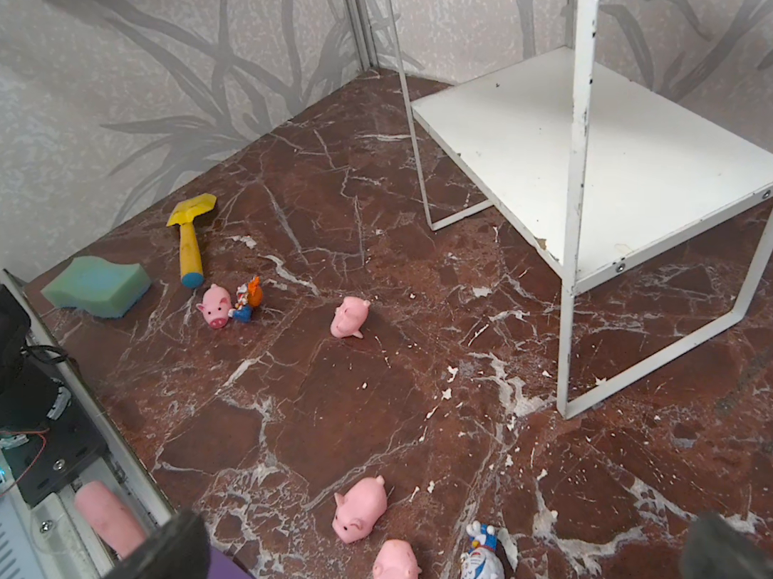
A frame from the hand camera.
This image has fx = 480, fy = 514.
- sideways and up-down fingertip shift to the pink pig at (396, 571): Left by 3 centimetres, down by 25 centimetres.
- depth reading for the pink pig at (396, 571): 34 centimetres.
